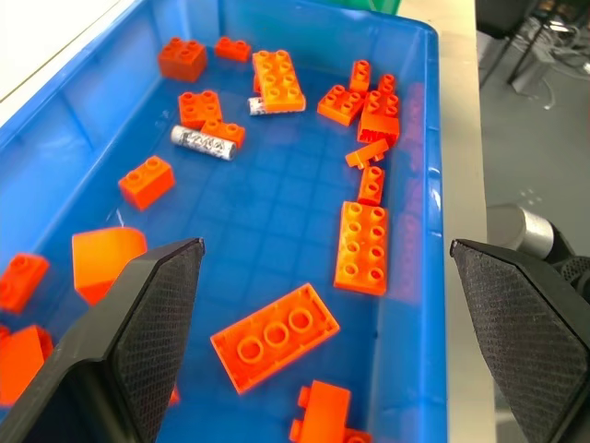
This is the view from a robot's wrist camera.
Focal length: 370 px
### What distance is the point at x=54, y=123 from the camera at? Round it.
21cm

### Is it the point at x=139, y=159 or the point at x=352, y=325 that's closer to the camera?
the point at x=352, y=325

### What is the distance between the camera and the point at x=304, y=119? Round it.
30cm

### Does the point at x=49, y=58 or the point at x=565, y=415 sit farther from the camera?
the point at x=49, y=58

### Can you tell how far the point at x=348, y=176 is from the camera? Round it.
27cm

### I'd like to know the distance between the point at x=352, y=325 and the point at x=565, y=415. Round it.
15cm

### How far is the point at x=348, y=176 from the point at x=54, y=123? Round it.
19cm

